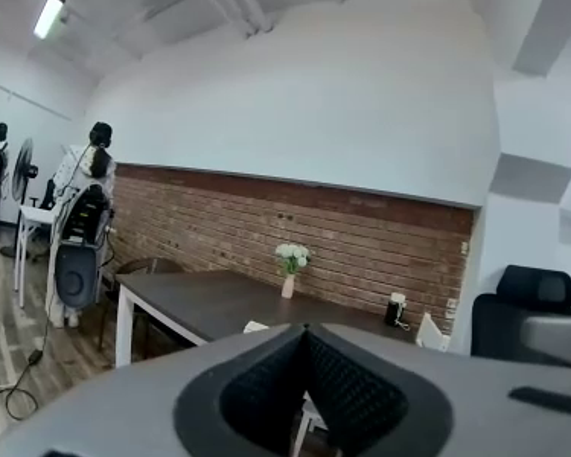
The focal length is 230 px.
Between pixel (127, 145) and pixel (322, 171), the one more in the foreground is pixel (322, 171).
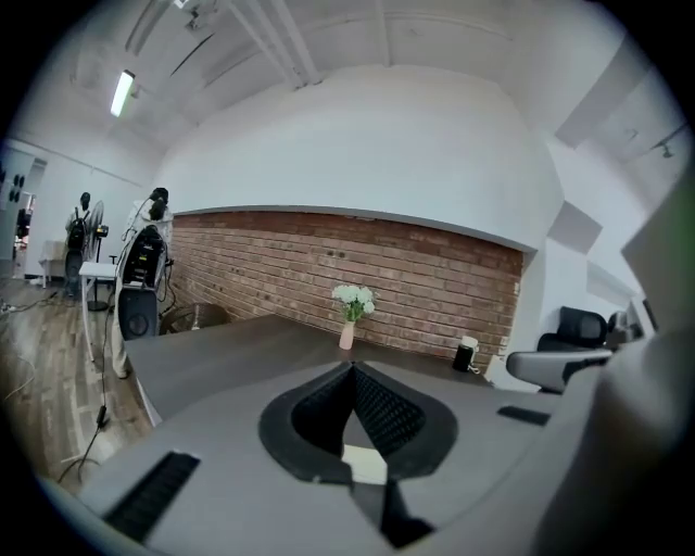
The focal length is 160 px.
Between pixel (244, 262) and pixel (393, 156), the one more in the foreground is pixel (393, 156).
